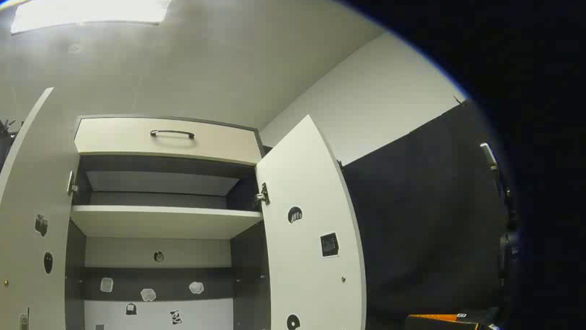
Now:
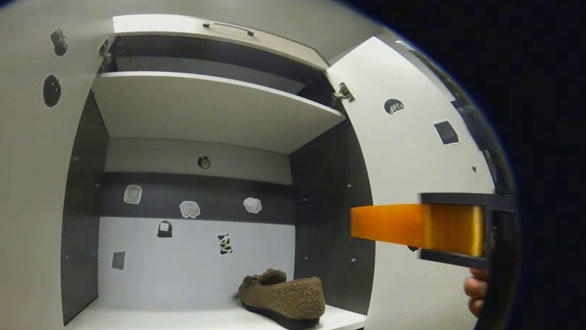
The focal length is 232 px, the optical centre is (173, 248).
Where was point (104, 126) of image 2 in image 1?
[82, 232]
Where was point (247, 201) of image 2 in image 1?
[192, 285]
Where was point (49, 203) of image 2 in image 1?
[59, 320]
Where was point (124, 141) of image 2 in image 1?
[97, 240]
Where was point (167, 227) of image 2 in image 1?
[132, 308]
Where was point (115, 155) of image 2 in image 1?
[91, 252]
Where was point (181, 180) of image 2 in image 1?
[141, 272]
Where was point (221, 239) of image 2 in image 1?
[172, 314]
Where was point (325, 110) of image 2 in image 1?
[246, 215]
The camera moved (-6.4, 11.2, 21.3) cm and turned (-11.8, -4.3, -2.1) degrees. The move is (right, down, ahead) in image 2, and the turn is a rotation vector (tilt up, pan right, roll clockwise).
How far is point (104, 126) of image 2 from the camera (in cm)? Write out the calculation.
Match in image 1: (82, 232)
Lens distortion: too large to triangulate
Depth ≈ 44.2 cm
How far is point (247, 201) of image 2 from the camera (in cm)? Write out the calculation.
Match in image 1: (192, 285)
Lens distortion: too large to triangulate
Depth ≈ 53.6 cm
